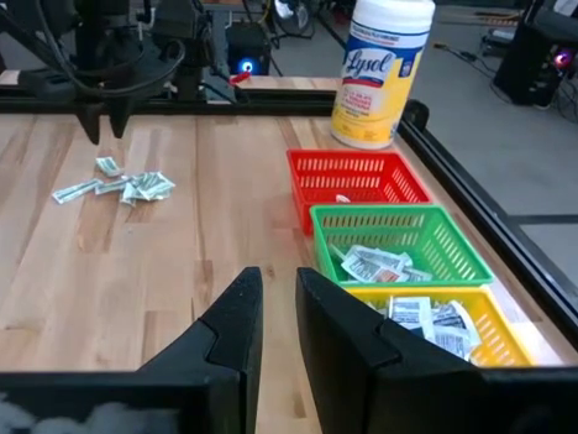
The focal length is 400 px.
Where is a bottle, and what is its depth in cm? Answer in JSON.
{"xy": [390, 24], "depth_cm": 52.7}
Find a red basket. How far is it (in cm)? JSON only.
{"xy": [368, 177], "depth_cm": 54.4}
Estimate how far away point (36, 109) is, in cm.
65.2
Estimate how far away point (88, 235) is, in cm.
45.0
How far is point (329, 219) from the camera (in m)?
0.438
